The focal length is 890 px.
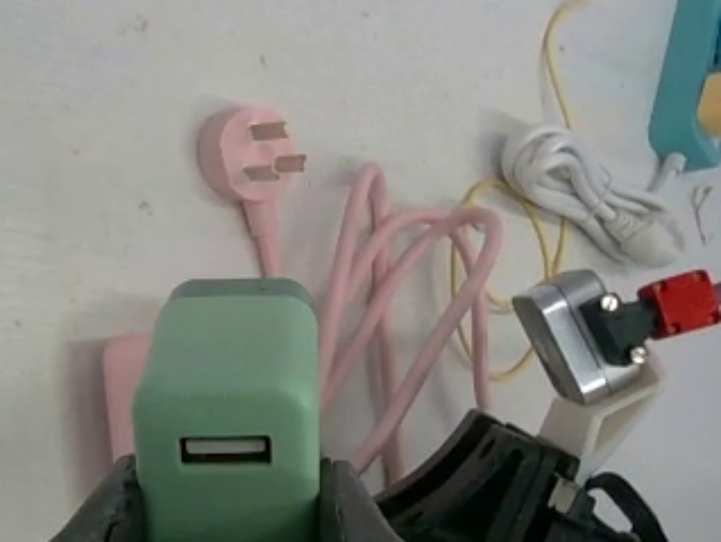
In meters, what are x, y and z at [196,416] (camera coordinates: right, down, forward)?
(-0.022, 0.019, 0.116)

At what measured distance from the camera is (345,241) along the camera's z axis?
15.29 inches

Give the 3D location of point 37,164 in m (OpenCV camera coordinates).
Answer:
(-0.108, -0.036, 0.290)

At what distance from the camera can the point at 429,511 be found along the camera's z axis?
0.27 metres

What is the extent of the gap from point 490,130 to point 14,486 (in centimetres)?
31.5

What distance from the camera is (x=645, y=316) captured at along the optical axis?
28.8 cm

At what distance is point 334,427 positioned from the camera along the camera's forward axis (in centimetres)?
38.1

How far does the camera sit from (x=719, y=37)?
2.122 feet

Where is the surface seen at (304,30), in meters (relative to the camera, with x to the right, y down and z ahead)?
(-0.025, -0.104, 0.389)

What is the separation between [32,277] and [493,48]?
30.2 cm

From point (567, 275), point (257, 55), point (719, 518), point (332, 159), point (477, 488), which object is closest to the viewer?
point (477, 488)

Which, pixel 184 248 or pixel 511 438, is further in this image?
pixel 184 248

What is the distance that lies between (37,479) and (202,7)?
0.621 ft

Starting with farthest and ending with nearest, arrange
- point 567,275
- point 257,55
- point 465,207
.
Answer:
point 465,207 → point 257,55 → point 567,275

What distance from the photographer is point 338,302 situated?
0.38 meters

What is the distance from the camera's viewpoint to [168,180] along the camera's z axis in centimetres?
32.9

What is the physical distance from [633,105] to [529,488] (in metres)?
0.41

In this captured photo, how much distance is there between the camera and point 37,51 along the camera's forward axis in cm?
29.4

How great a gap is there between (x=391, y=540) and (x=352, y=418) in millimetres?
288

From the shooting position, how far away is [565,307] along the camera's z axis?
0.972 feet

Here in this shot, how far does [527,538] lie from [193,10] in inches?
9.01

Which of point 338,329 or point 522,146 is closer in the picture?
point 338,329

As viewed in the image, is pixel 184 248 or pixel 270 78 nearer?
pixel 184 248
